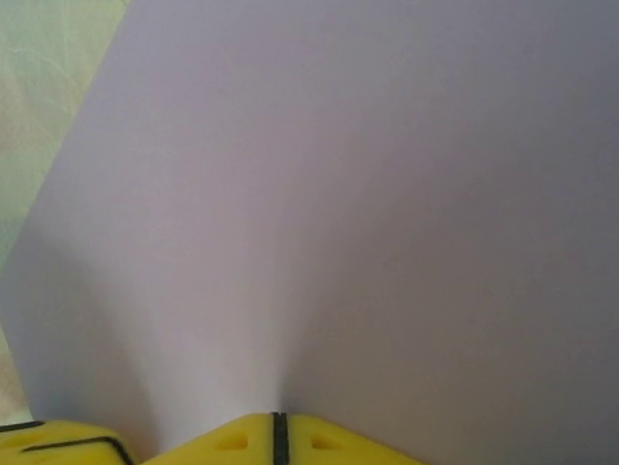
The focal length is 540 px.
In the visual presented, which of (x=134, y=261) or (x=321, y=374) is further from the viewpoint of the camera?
(x=134, y=261)

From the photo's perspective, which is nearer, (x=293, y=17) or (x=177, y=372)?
(x=293, y=17)

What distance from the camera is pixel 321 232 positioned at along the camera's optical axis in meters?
0.075

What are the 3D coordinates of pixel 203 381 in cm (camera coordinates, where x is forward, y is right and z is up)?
(10.8, -2.2, -3.0)

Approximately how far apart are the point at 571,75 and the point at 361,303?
38 mm

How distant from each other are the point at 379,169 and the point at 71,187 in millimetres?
84

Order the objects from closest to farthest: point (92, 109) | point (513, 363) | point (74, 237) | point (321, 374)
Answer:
point (513, 363)
point (321, 374)
point (92, 109)
point (74, 237)

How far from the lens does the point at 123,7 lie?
0.291ft

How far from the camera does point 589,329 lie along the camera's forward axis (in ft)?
0.182

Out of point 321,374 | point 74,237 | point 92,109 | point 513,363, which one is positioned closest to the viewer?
point 513,363

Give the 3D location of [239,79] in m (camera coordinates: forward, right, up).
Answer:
(0.076, -0.010, 0.022)

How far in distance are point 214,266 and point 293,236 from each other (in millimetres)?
21

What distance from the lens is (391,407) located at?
7.6cm

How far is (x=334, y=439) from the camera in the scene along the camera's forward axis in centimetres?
8.0

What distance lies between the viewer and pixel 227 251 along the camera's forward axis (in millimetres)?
90

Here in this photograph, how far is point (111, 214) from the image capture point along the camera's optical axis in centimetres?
11.2

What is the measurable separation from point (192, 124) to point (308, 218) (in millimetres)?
26

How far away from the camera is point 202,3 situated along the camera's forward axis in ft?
0.252

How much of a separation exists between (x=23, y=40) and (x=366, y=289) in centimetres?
9.7

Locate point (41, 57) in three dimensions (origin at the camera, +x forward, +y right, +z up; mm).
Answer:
(112, -58, 38)

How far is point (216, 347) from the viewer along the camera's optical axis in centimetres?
10.1
